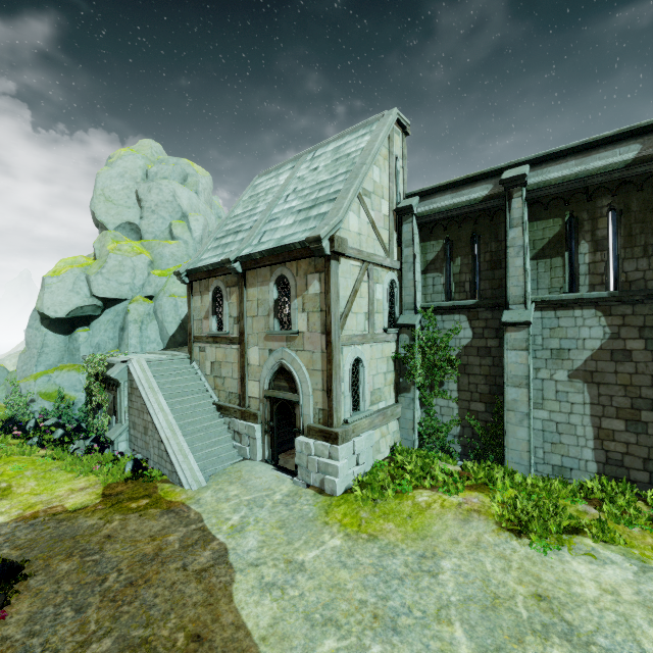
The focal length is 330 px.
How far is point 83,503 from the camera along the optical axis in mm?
9516

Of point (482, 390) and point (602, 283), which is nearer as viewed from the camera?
point (602, 283)

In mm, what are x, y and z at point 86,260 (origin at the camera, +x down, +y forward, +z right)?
(-4022, 19953, -14684)

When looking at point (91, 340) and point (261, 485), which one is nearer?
point (261, 485)

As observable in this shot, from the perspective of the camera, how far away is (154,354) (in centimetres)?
1708

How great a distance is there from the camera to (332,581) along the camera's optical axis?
6.41m

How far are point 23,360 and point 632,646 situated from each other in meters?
26.2

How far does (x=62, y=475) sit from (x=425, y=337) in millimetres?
13783

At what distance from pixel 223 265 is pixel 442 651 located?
12302 mm

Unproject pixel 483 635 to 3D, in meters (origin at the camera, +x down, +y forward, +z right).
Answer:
(4.94, 5.23, 2.51)

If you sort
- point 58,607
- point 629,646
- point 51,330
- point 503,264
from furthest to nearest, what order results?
point 51,330
point 503,264
point 58,607
point 629,646

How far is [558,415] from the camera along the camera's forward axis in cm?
985

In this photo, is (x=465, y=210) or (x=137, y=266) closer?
(x=465, y=210)

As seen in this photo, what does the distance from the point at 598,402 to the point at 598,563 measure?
458 cm

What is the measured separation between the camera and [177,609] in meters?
5.83

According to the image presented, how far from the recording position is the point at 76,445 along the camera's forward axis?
1301cm

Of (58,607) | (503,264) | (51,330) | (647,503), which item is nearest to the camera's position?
(58,607)

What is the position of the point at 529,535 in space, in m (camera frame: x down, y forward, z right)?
(4.51, 7.06, 4.38)

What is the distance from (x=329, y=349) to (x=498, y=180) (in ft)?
26.8

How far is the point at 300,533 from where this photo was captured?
7926 millimetres

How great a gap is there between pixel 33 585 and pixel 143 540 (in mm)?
1956

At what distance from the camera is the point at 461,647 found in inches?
198

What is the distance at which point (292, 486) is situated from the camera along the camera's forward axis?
33.4ft
